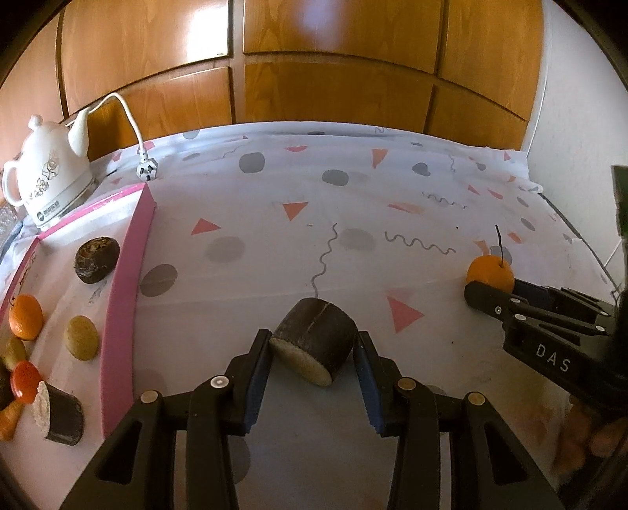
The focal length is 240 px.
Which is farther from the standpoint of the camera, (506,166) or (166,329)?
(506,166)

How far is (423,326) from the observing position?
13.4 cm

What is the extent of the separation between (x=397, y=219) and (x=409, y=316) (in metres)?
0.111

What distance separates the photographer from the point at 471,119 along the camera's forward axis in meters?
0.381

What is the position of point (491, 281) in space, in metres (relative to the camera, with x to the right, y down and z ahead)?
(0.125, 0.006, 0.134)

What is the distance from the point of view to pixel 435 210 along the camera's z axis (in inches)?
9.22

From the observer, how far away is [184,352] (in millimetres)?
112

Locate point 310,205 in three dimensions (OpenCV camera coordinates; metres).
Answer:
(-0.002, -0.063, 0.219)

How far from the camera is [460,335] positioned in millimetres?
130

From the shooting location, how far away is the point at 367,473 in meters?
0.077

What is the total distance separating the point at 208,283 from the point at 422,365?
13.9 centimetres

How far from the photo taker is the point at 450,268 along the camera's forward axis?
0.174 m

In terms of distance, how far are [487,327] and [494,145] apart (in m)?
0.597

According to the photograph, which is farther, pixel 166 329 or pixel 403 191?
pixel 403 191

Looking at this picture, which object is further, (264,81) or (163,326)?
(264,81)

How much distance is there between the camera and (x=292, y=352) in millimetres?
98

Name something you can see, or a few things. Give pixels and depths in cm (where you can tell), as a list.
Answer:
- white electric kettle (49, 173)
- yellowish oval fruit (81, 338)
- small red-orange fruit (24, 383)
- patterned white tablecloth (275, 220): 19.9 cm
- dark round fruit (97, 260)
- pink-rimmed tray (130, 275): 12.3 cm

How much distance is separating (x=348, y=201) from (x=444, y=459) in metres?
0.225
